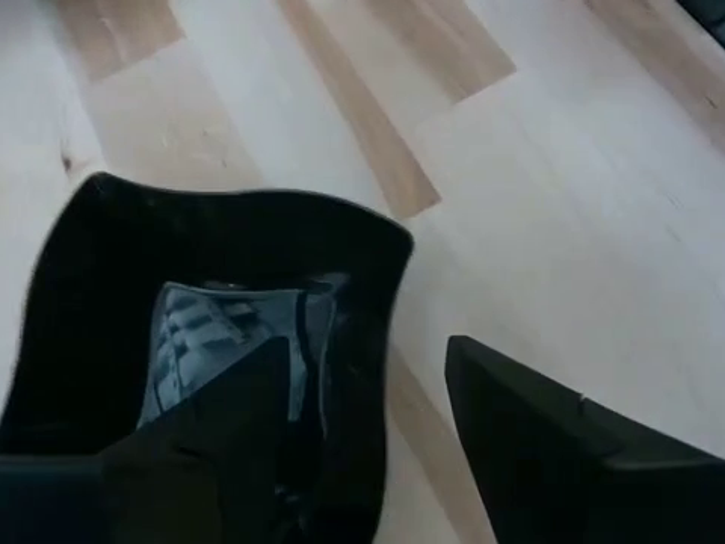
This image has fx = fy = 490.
So which is further, the point at (539,62) or the point at (290,221)? Answer in JSON.
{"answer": "point at (539,62)"}
Which is nearest the camera out of the point at (419,469) and the point at (41,64)? Answer in JSON.
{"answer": "point at (419,469)"}
Give me the depth of the point at (461,284). [millimetres] Answer in JSON.
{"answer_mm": 141}
Need depth of the point at (579,253) from the camera. [millimetres] Answer in JSON.
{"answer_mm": 141}
Could you check if the point at (721,23) is closer to the camera than 300mm? Answer in JSON.
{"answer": true}
